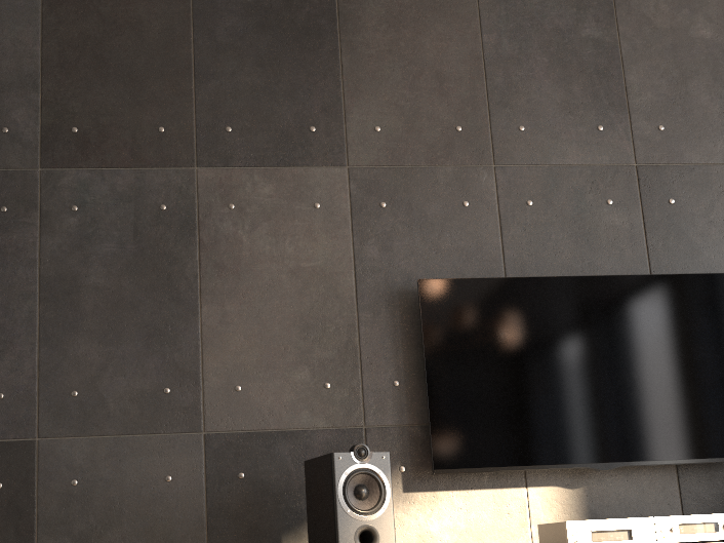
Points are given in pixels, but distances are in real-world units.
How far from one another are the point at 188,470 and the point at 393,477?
739 millimetres

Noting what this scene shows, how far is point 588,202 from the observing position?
146 inches

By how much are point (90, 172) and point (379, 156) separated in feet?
3.65

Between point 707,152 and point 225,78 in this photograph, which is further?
point 707,152

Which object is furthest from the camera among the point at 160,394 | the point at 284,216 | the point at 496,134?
the point at 496,134

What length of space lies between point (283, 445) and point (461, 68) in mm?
1693

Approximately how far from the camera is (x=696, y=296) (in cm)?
356

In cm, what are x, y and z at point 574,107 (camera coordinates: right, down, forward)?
(85, -66, 382)

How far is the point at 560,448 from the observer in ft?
10.8

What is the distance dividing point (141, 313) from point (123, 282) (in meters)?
0.13

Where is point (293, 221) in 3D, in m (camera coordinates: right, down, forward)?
(-0.26, -0.19, 3.48)

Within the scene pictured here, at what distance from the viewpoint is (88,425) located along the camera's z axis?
312 cm

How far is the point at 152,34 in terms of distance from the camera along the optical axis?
11.9ft

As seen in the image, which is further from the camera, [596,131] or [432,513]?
[596,131]

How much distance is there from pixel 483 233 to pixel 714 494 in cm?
130

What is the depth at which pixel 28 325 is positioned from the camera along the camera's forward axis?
3191 mm

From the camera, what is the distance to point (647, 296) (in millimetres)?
3524

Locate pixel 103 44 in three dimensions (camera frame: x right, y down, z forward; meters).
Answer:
(-1.01, -0.88, 3.57)

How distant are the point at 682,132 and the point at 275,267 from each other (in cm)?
177

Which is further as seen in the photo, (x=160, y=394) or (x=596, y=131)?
(x=596, y=131)

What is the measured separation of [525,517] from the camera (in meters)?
3.27

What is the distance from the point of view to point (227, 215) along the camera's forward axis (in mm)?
3440

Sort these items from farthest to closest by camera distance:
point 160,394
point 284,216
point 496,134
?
point 496,134 > point 284,216 > point 160,394
